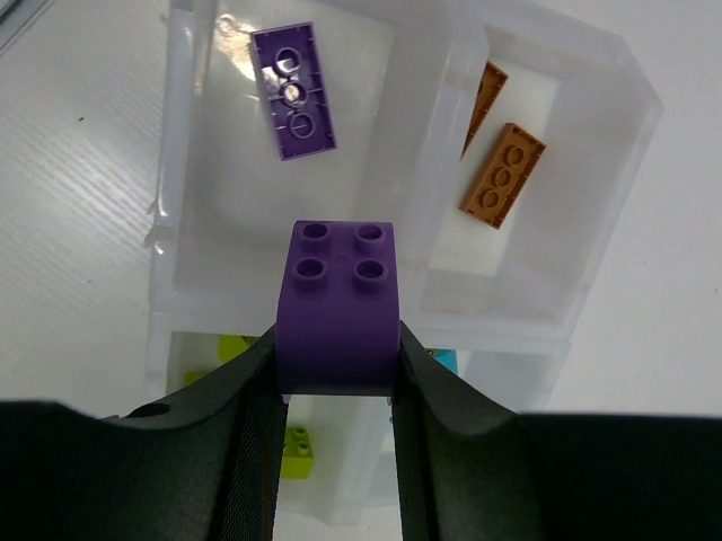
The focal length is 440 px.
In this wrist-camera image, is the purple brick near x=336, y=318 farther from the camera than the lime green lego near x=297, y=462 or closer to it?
closer

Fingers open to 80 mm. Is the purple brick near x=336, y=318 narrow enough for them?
yes

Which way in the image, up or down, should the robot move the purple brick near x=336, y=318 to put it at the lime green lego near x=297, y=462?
down

